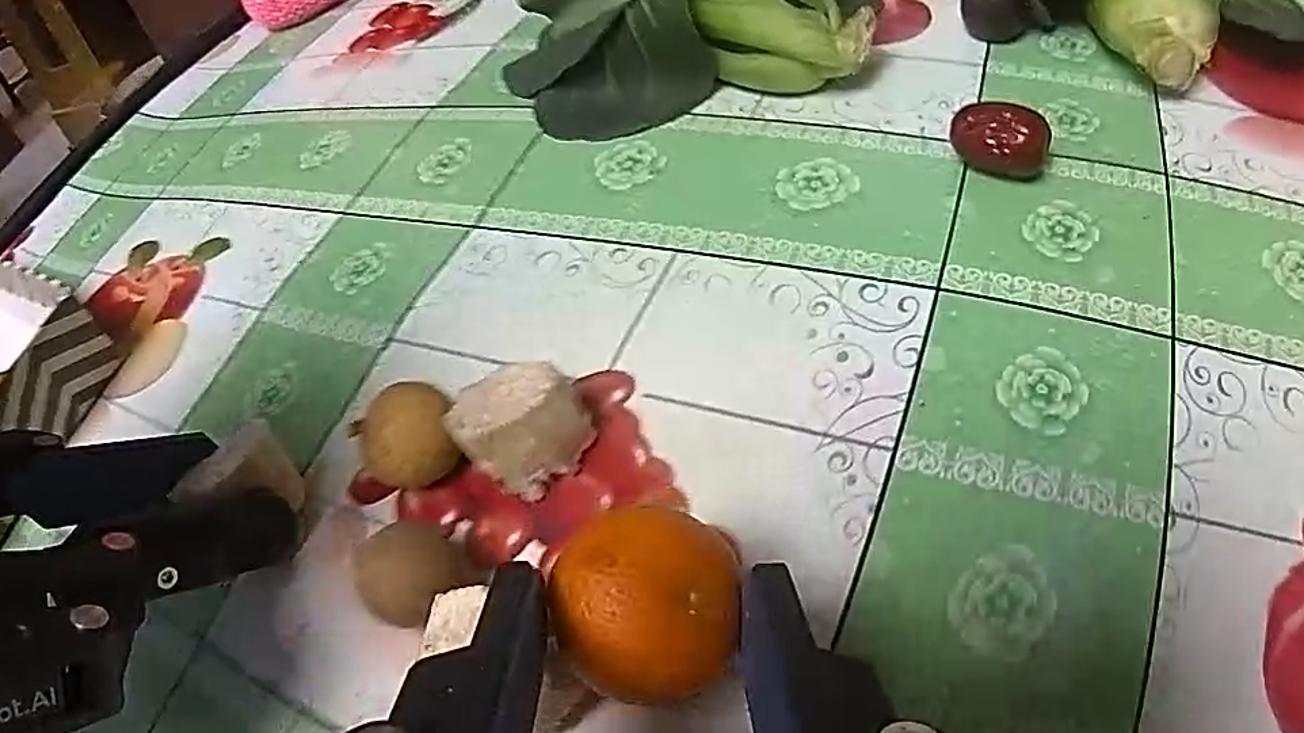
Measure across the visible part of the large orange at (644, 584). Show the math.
True size ≈ 2.9 cm
Edges: (644, 507), (644, 702)
Size in the image = 702 − 507 = 195 px
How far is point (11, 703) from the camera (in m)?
0.092
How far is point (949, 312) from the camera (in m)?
0.182
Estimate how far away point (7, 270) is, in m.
0.252
